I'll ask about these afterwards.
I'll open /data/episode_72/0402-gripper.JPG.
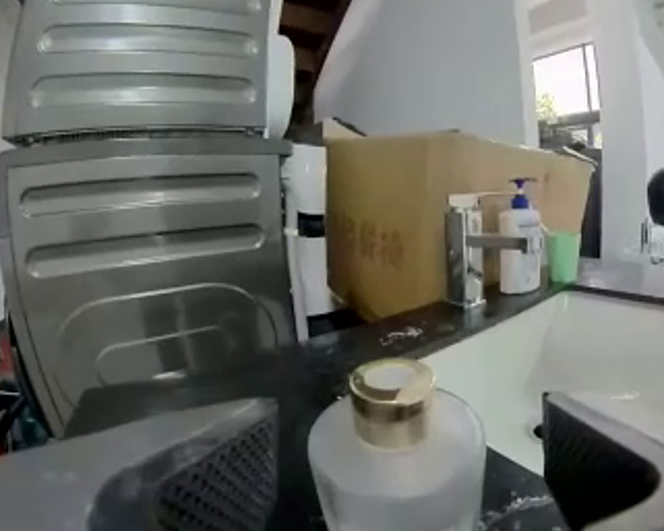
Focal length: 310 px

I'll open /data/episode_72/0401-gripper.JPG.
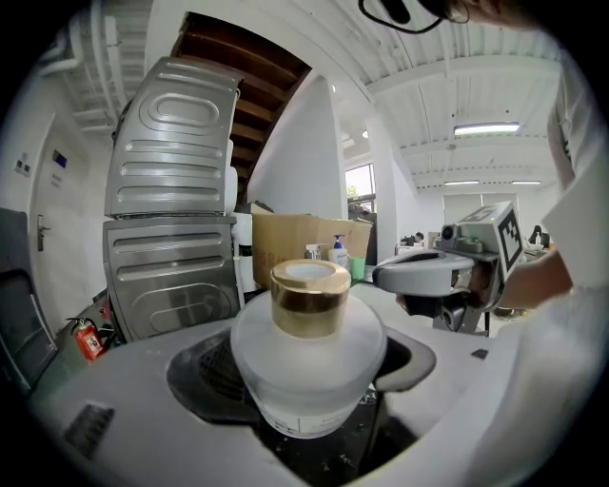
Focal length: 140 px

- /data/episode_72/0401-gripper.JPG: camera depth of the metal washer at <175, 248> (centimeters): 42
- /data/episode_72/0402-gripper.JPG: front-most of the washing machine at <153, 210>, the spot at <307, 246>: washing machine at <153, 210>
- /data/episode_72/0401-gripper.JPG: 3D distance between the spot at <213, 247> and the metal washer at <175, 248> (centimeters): 15
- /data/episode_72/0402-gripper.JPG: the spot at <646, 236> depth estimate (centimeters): 86
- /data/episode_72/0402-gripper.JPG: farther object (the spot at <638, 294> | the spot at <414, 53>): spot at <414, 53>
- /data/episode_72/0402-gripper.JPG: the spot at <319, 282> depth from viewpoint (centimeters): 131
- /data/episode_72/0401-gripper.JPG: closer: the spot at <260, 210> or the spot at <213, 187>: spot at <213, 187>
